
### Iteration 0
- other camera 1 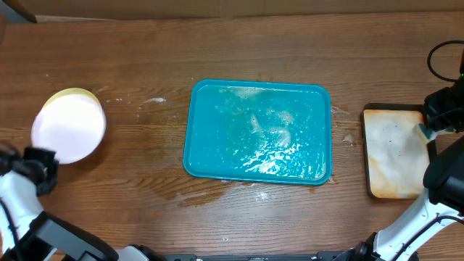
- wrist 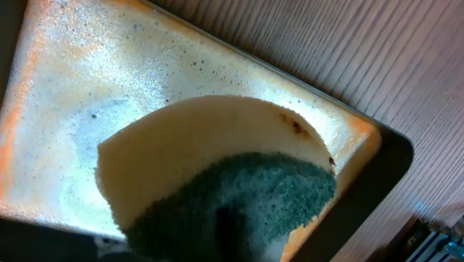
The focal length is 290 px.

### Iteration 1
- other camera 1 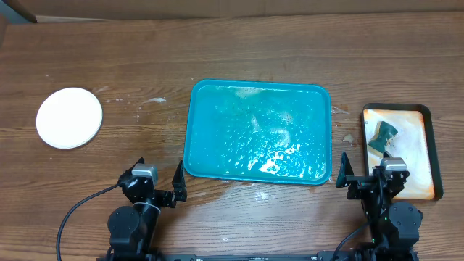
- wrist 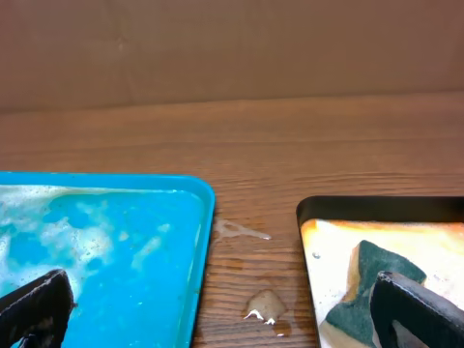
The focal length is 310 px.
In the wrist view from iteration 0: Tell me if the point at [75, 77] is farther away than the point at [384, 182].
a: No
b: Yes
a
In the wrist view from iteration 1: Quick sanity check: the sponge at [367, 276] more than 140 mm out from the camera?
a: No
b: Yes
b
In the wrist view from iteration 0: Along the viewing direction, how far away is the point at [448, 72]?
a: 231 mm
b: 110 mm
a
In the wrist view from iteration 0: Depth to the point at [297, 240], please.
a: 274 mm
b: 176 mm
a
